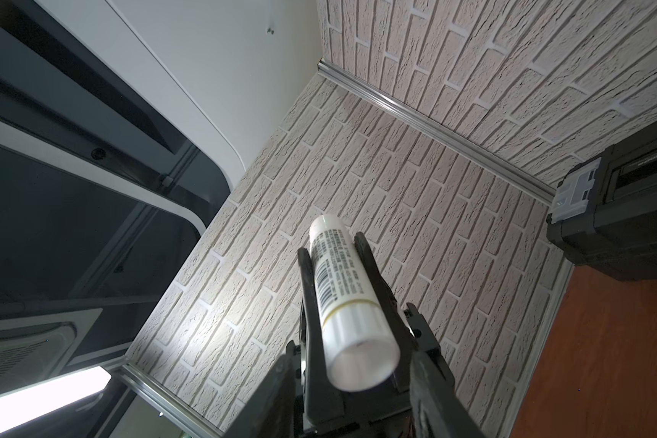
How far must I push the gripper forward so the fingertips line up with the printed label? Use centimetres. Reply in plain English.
About 3.0 centimeters.
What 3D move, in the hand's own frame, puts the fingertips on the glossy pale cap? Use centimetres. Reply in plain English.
0.2 centimeters to the right, 1.2 centimeters up and 0.4 centimeters back from the fingertips.
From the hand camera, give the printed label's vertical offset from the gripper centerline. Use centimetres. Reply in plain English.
Go 1.9 centimeters up.
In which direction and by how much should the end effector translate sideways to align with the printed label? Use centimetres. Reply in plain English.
0.8 centimeters to the left or so.
